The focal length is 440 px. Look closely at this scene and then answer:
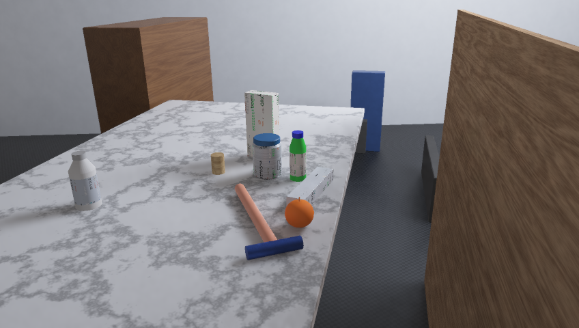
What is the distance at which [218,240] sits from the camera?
2.937ft

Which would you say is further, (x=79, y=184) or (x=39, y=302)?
(x=79, y=184)

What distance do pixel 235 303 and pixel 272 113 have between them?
65.2cm

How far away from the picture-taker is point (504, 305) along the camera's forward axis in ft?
2.659

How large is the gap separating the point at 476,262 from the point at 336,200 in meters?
0.369

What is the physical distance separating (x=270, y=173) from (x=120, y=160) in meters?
0.486

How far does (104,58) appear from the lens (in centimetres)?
190.1

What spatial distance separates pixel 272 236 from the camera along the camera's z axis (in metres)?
0.863

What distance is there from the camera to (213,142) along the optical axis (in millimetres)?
1471

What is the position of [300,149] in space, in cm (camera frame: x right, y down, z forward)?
(2.9, -3.8, 113.2)

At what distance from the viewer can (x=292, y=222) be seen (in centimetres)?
91.8

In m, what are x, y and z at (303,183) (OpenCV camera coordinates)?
(0.034, 0.047, 1.072)

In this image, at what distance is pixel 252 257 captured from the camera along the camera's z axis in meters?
0.822

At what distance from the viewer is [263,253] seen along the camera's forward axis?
0.826 m

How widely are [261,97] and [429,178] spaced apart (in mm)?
1793

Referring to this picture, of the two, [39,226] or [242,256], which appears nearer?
[242,256]

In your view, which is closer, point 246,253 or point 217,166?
point 246,253
